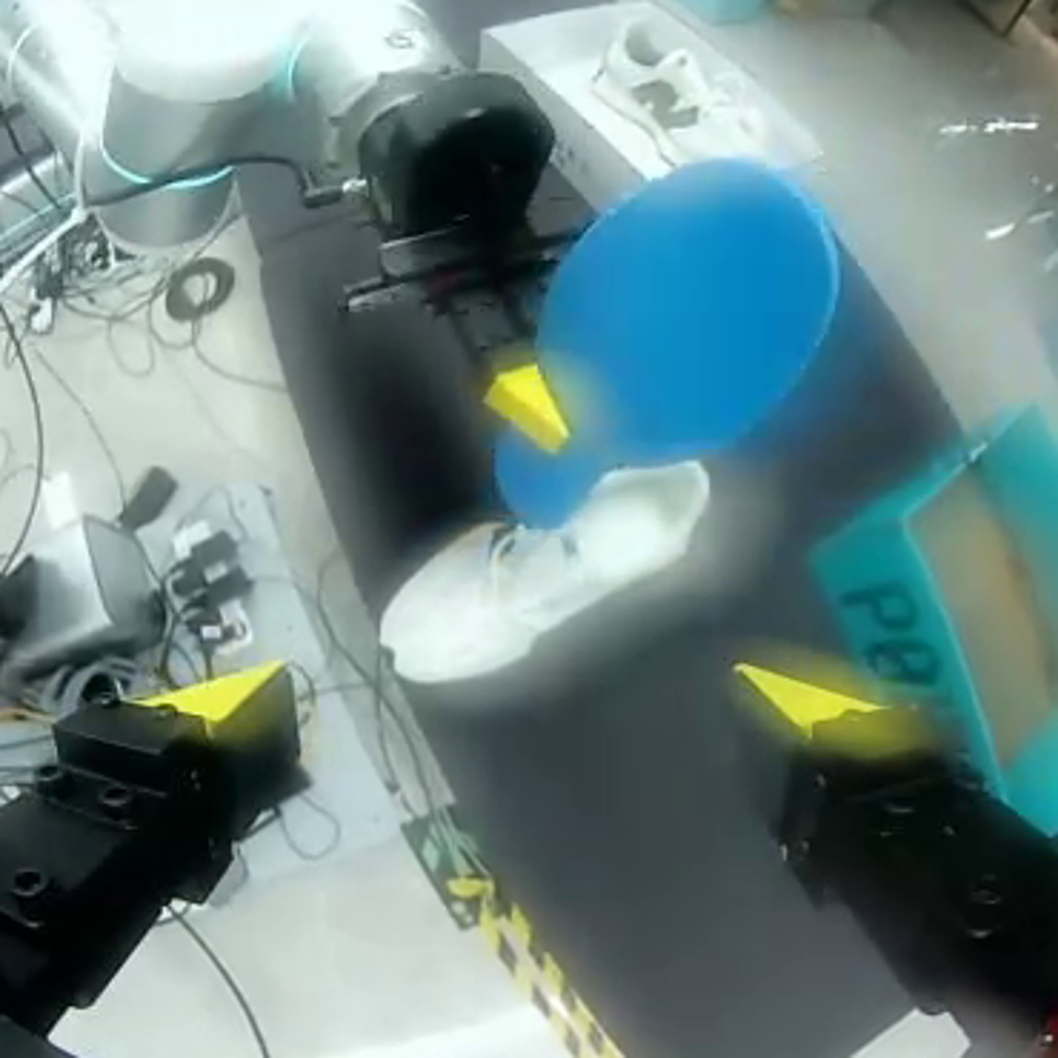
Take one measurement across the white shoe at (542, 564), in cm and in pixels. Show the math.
Actual size ≈ 28.0 cm
Endpoints: (392, 658), (701, 466)
Size in pixels = sqrt((701 - 392)^2 + (658 - 466)^2) = 364 px
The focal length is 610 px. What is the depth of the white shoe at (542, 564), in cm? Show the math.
Depth = focal length * actual size / size in pixels = 610 * 28.0 / 364 = 46.9 cm
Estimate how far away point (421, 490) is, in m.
0.55
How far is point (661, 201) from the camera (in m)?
0.15
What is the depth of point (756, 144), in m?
0.64
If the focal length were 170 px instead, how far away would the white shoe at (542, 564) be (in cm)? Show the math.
Depth = focal length * actual size / size in pixels = 170 * 28.0 / 364 = 13.1 cm
